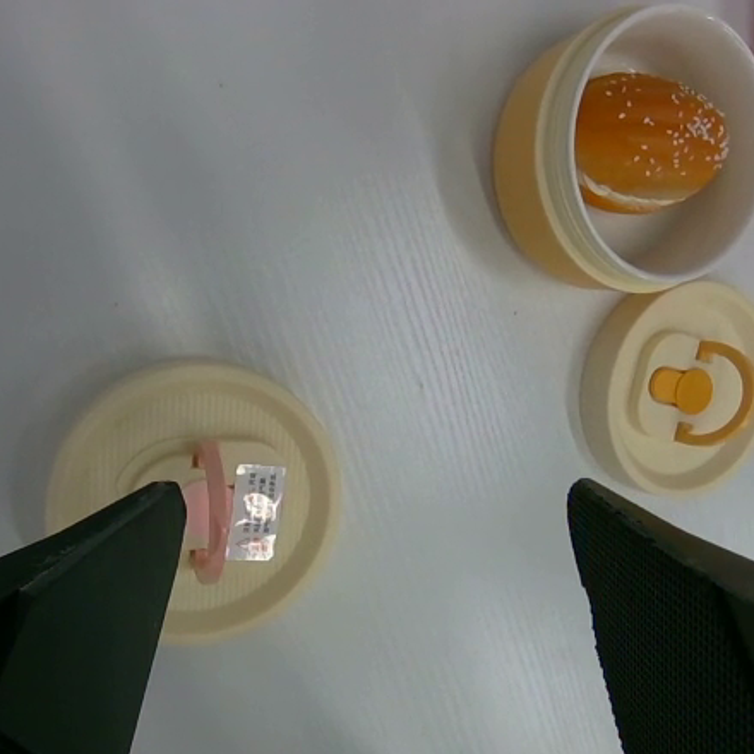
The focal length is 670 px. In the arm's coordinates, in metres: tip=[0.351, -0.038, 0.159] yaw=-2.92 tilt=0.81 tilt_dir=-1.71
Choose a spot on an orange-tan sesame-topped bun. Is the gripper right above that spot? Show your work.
Orange-tan sesame-topped bun: at (652, 141)
Going straight down, the gripper lands at: (262, 424)
Error right in the picture ≈ 0.148 m
Error up in the picture ≈ 0.111 m
Picture right, in the arm's axes = (cos(yaw), sin(yaw)) = (cos(-2.92), sin(-2.92)) = (-0.976, -0.220)
Picture up, in the arm's axes = (-sin(yaw), cos(yaw)) = (0.220, -0.976)
Move = error right × picture right + error up × picture up = 0.148 × (-0.976, -0.220) + 0.111 × (0.220, -0.976) = (-0.120, -0.141) m
Goal = tip + move = (0.351, -0.038) + (-0.120, -0.141) = (0.231, -0.179) m
Distance to move = √((-0.120)² + (-0.141)²) = 0.185 m
Lined up (within 0.02 m)? 0.185 ≥ 0.02, so no
